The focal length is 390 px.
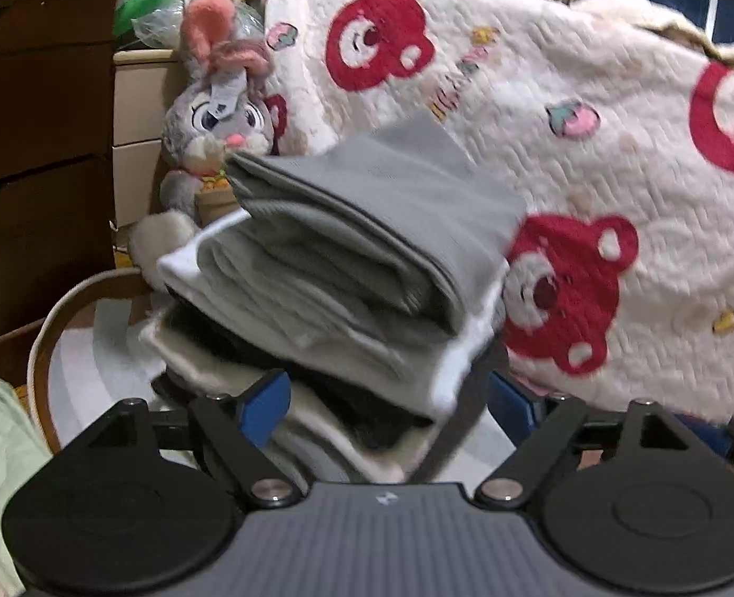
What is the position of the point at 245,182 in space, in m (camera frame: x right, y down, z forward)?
(-0.069, -0.065, 0.208)

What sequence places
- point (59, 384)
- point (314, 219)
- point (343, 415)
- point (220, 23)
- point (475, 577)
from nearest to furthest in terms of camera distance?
1. point (475, 577)
2. point (314, 219)
3. point (343, 415)
4. point (59, 384)
5. point (220, 23)

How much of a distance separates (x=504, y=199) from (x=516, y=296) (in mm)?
221

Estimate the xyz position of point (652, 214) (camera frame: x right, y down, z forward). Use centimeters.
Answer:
(35.8, -10.3, 39.2)

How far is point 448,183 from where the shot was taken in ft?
1.028

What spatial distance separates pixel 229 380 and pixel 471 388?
9.96 inches

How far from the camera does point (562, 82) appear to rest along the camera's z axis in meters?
0.429

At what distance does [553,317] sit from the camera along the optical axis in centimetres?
50.9

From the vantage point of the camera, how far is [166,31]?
18.94 inches

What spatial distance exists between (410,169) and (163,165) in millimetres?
552

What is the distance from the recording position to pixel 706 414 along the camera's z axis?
1.298 feet

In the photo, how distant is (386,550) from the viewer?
4.7cm

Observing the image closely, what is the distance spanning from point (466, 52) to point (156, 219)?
19.86 inches

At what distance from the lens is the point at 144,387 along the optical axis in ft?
1.394

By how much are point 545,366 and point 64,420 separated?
0.641 metres

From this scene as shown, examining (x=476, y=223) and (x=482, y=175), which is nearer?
(x=476, y=223)

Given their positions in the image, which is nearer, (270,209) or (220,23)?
(270,209)

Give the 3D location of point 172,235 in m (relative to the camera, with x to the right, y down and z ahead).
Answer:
(-0.263, -0.083, 0.481)

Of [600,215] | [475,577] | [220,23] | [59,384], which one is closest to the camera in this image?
[475,577]

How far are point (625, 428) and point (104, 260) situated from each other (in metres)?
0.530

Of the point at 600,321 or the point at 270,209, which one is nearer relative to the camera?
the point at 270,209

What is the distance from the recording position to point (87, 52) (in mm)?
267

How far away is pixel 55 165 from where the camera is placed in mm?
310
